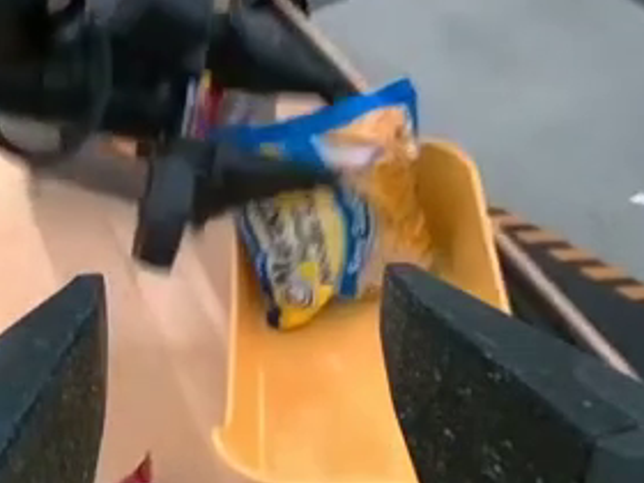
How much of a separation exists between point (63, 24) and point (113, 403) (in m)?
0.234

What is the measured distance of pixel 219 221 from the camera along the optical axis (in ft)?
1.755

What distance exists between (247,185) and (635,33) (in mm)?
1672

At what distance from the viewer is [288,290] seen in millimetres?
459

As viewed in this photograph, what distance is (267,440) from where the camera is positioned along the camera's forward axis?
1.438 ft

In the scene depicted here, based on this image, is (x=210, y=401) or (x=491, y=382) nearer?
(x=491, y=382)

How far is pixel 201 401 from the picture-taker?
1.491ft

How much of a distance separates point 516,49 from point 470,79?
14.4cm

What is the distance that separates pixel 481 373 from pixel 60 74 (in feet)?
1.036

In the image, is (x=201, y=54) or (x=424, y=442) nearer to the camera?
(x=424, y=442)

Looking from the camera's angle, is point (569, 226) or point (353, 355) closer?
point (353, 355)

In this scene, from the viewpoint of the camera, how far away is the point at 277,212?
43.9 centimetres

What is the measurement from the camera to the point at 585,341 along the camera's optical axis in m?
0.464

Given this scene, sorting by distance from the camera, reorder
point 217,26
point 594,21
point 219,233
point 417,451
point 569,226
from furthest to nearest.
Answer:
1. point 594,21
2. point 569,226
3. point 219,233
4. point 217,26
5. point 417,451

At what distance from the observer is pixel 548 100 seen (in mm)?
1704

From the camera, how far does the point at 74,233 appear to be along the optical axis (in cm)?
53.1

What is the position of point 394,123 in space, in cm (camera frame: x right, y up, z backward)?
(3.9, 6.8, -43.8)

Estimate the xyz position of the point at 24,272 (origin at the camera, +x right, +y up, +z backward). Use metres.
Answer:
(-0.213, -0.023, -0.510)

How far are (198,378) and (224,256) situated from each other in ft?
0.302

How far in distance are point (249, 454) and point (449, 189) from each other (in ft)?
0.638

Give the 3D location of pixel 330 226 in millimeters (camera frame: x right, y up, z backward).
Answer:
(3, 9, -443)

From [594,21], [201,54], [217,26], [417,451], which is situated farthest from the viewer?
[594,21]

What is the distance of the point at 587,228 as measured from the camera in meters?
1.498
